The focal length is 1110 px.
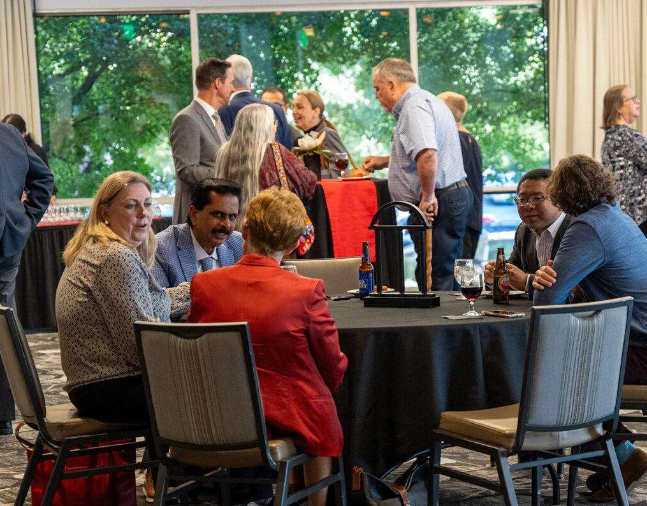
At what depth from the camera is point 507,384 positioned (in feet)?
11.8

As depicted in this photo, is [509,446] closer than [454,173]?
Yes

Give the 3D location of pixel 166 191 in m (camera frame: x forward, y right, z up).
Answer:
(10.44, -1.47, 0.57)

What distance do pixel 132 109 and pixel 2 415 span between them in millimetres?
5411

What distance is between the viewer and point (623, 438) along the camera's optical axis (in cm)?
366

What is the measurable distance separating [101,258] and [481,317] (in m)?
1.25

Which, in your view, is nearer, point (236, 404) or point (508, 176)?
point (236, 404)

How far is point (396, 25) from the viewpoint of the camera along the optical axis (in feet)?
34.1

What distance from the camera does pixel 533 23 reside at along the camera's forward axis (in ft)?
34.1

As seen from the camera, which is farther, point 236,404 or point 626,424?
point 626,424

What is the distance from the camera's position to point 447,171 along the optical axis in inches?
252

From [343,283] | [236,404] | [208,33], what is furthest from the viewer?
[208,33]

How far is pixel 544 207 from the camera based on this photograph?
438 cm

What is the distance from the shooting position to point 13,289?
5.51m

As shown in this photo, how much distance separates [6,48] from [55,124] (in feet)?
2.62

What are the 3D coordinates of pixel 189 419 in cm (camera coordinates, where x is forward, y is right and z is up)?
(311, -38, -47)

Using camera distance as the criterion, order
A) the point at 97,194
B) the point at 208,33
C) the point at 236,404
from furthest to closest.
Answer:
the point at 208,33 → the point at 97,194 → the point at 236,404

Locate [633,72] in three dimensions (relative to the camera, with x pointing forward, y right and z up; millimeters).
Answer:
(10118, 2841, 1652)

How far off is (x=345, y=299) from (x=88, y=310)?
3.82 ft

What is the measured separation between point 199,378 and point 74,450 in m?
0.89

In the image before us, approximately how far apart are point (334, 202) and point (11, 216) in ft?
7.10

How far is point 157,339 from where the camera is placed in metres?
3.08

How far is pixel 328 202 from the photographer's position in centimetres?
679
